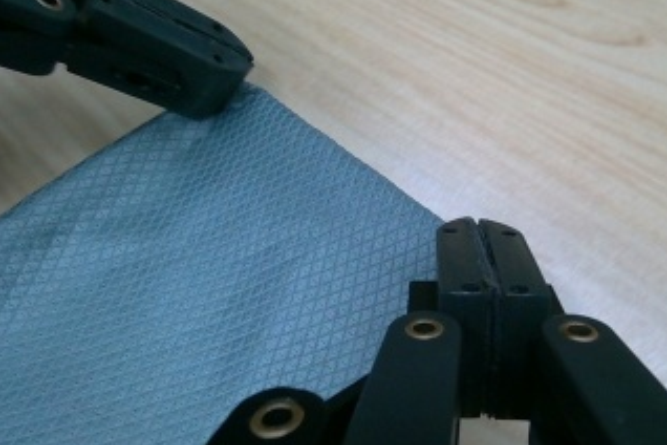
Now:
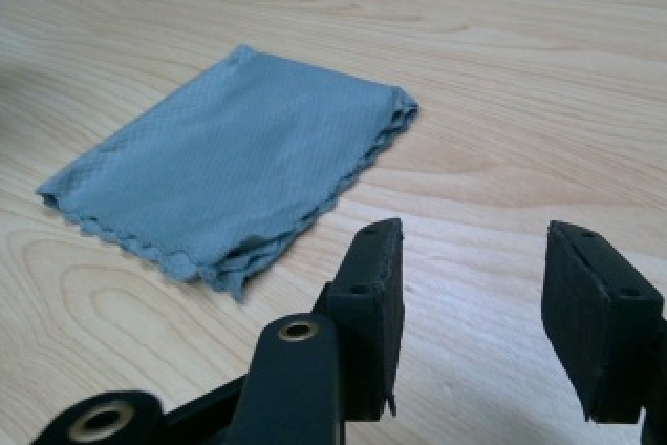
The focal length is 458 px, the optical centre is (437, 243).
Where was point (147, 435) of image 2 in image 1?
on the gripper
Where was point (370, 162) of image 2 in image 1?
hidden
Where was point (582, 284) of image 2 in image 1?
on the gripper
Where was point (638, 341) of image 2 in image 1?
on the gripper
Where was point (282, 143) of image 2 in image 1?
[341, 250]
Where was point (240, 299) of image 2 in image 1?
out of view
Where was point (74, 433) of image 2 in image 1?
on the gripper
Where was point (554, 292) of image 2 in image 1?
on the gripper
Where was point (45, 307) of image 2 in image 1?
out of view
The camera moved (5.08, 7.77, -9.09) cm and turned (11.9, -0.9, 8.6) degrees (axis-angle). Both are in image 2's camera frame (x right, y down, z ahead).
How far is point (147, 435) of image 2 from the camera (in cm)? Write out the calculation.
Same point in image 1: it moves with the camera, so can't triangulate
Depth by eye ≈ 5.3 cm
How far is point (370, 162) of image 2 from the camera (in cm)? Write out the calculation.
Same point in image 1: hidden, so can't triangulate
Depth by eye ≈ 20.0 cm
